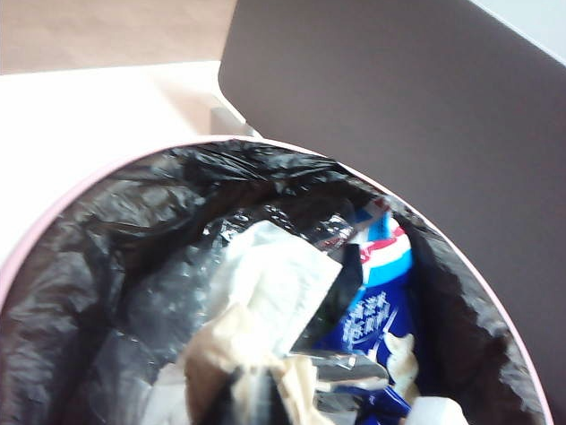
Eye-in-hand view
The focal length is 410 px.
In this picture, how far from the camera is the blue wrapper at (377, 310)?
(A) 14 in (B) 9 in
(B) 9 in
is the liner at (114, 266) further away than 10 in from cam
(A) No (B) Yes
(A) No
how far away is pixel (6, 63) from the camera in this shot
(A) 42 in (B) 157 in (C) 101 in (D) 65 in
(D) 65 in
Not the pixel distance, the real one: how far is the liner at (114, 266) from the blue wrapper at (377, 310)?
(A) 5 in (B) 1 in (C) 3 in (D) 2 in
(A) 5 in
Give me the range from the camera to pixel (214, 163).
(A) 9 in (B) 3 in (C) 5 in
(A) 9 in
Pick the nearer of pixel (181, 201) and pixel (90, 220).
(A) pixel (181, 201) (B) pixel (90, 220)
(B) pixel (90, 220)
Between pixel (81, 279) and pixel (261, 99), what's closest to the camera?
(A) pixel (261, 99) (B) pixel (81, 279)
(B) pixel (81, 279)
